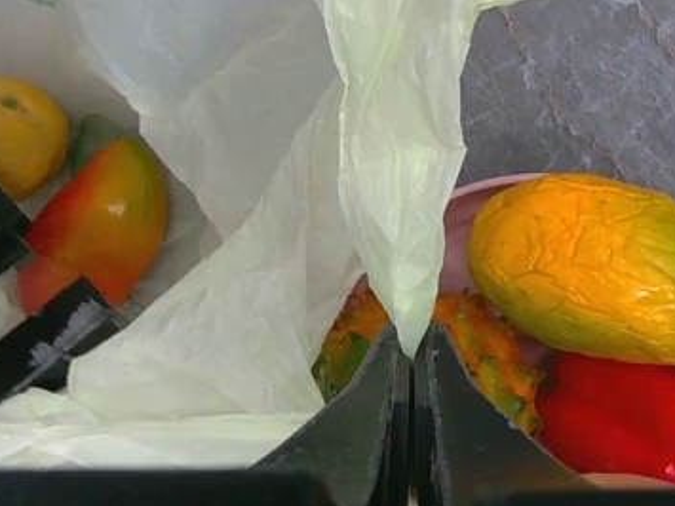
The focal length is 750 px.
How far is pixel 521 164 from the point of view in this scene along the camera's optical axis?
314 millimetres

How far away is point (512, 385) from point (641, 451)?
0.05 m

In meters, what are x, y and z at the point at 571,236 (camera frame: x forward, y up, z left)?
(0.237, 0.005, -0.077)

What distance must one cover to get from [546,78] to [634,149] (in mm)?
46

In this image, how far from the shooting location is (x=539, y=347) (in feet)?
0.94

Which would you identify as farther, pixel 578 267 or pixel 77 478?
pixel 578 267

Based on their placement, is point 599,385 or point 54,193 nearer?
point 599,385

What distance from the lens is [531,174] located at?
0.927ft

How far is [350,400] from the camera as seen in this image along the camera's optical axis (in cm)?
10.1

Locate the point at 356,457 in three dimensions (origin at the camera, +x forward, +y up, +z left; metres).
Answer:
(0.081, -0.022, -0.002)

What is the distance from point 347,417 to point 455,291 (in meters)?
0.22

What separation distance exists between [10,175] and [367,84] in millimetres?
256

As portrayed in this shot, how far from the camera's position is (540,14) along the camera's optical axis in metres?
0.30

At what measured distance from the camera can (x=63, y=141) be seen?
1.185 ft

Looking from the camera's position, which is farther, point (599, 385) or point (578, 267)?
point (599, 385)

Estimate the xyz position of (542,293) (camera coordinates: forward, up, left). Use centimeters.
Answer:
(24.2, -1.4, -6.8)

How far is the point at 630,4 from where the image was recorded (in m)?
0.28

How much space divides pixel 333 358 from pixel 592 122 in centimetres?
14.6

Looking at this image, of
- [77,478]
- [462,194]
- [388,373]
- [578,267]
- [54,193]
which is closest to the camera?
[77,478]

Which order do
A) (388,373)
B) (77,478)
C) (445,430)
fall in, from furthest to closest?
(388,373), (445,430), (77,478)

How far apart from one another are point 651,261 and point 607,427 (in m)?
0.07

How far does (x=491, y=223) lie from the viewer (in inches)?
10.19

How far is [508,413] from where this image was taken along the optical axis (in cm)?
25.3
